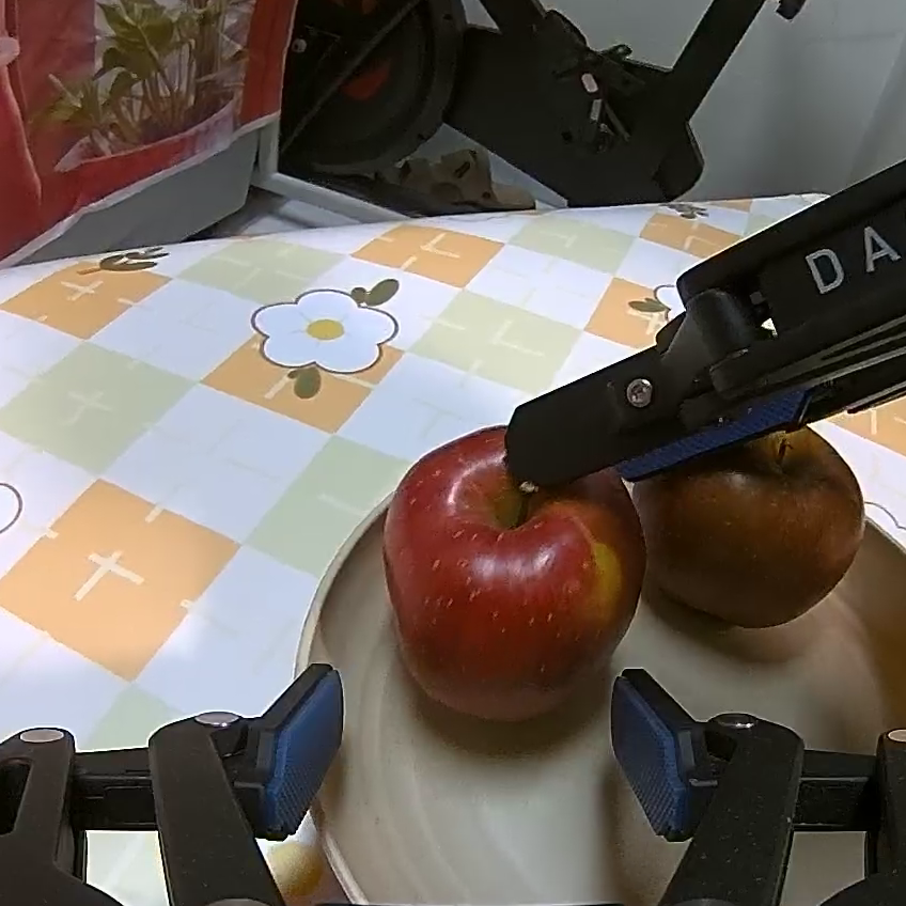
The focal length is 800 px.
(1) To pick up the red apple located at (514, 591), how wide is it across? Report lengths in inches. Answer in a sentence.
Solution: The real-world width of the red apple located at (514, 591) is close to 2.0 in.
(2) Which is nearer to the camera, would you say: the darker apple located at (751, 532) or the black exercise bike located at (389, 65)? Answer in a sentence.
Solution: Comparing the darker apple located at (751, 532) with the black exercise bike located at (389, 65), the nearer to the camera is the darker apple.
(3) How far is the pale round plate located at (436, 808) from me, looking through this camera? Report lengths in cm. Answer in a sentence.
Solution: The depth of the pale round plate located at (436, 808) is 16.4 cm.
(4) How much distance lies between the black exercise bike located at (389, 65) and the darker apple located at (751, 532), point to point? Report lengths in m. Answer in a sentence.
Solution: The darker apple located at (751, 532) lies at a distance from the black exercise bike located at (389, 65) of about 1.222 m.
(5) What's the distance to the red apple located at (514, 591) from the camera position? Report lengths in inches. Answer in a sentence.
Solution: The distance from the camera to the red apple located at (514, 591) is 5.5 in.
